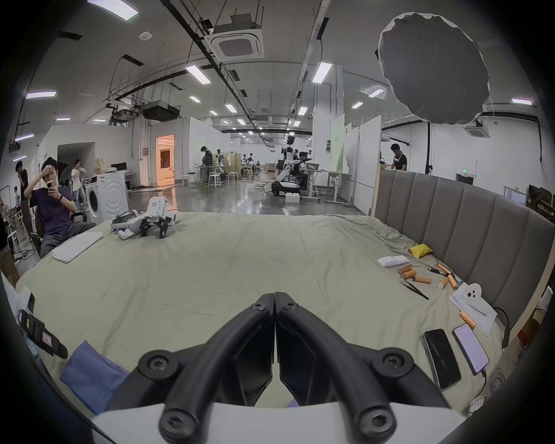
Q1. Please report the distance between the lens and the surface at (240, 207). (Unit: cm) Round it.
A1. The surface at (240, 207) sits about 316 centimetres away.

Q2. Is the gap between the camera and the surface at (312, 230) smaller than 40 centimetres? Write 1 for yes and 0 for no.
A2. 0

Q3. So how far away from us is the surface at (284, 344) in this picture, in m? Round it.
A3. 0.08 metres or so.

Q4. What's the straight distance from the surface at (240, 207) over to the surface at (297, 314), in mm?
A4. Looks like 3186 millimetres.

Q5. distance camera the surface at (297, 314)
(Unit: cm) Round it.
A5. Looks like 7 centimetres.

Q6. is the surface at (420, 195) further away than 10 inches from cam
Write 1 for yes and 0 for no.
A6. 1

